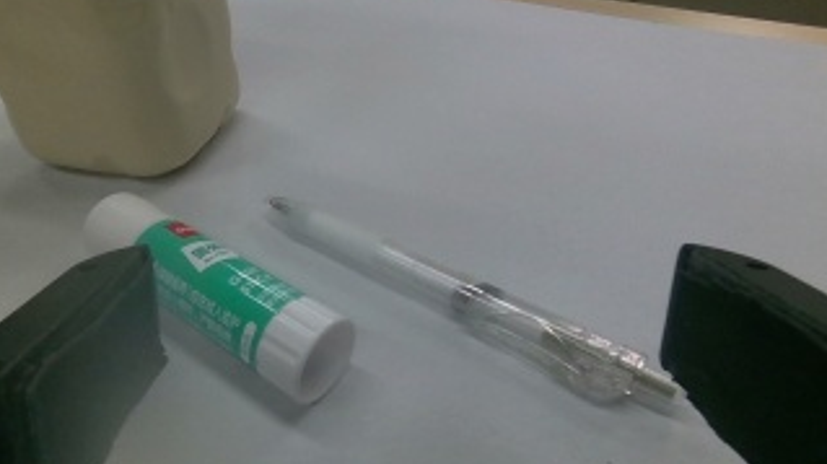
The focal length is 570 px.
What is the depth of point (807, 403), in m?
0.07
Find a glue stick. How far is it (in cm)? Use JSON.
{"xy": [278, 330], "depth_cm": 14.1}
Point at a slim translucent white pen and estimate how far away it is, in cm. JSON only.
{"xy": [600, 366], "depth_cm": 15.2}
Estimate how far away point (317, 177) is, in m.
0.23
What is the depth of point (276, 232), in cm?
20.8
